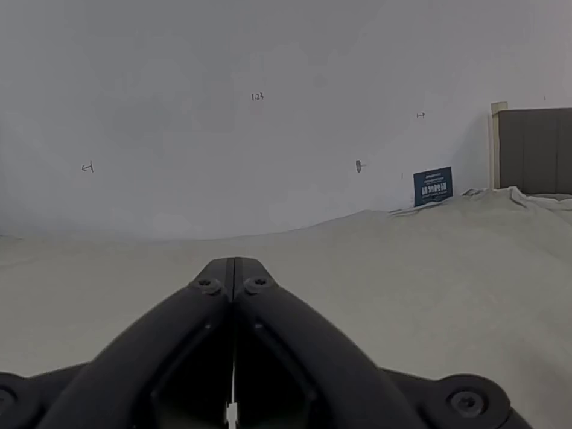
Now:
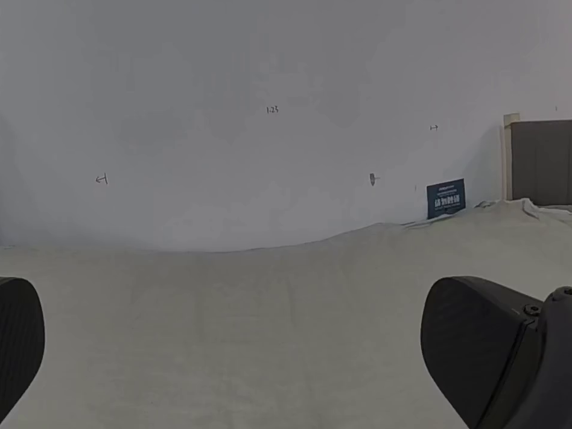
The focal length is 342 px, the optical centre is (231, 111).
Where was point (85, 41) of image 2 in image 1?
[71, 29]
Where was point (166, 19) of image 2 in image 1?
[151, 6]
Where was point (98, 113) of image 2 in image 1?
[84, 101]
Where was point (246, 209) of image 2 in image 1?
[232, 196]
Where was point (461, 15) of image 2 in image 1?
[448, 4]
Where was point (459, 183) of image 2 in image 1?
[446, 171]
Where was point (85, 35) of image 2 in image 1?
[70, 23]
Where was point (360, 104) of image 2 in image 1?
[346, 91]
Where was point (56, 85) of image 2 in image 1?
[42, 74]
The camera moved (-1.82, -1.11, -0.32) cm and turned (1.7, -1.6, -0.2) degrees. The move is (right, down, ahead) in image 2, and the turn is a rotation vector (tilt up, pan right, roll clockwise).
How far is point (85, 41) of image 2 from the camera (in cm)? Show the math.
Match in image 1: (71, 29)
Lens distortion: too large to triangulate
Depth by eye ≈ 122.4 cm
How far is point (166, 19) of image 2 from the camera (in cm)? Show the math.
Match in image 1: (151, 6)
Lens distortion: small
Without the rotation = (151, 6) rotated by (-1.7, 1.6, 0.2) degrees = (162, 17)
Disparity in x = 162 − 166 = -4 px, too small to triangulate
Depth by eye ≈ 121.1 cm
